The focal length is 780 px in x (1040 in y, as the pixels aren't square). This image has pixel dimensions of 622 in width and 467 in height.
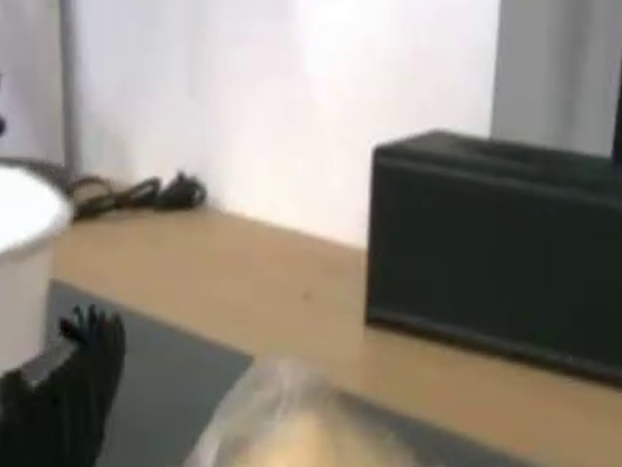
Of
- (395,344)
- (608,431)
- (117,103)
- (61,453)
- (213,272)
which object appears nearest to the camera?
(61,453)

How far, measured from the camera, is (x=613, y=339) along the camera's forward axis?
1.498ft

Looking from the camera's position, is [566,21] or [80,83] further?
[80,83]

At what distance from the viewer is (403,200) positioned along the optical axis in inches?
20.28

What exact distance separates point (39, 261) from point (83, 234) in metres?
0.415

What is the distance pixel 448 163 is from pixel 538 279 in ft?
0.260

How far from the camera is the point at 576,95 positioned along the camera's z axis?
0.779 meters

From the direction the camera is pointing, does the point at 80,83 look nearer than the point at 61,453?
No

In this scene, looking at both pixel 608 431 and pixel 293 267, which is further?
pixel 293 267

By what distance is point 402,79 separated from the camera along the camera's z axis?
70.1cm

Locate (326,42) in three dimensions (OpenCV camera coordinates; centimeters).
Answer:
(1.7, -13.2, 74.6)

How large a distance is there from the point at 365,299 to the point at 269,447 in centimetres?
34.2

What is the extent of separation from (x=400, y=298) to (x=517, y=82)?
0.793ft

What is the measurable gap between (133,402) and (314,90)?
0.386 metres

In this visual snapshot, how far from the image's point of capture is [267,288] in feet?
2.023

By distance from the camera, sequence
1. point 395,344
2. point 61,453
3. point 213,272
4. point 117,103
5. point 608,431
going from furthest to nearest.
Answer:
point 117,103, point 213,272, point 395,344, point 608,431, point 61,453

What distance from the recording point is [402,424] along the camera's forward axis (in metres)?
0.412

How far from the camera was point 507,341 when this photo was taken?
0.492 meters

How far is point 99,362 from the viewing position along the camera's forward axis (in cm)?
11.9

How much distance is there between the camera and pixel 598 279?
0.455m

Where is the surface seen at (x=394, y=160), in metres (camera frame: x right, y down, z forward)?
(0.056, -0.035, 0.515)

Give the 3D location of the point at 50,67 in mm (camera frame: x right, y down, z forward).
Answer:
(-292, -138, 936)

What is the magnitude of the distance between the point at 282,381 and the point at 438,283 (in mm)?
246
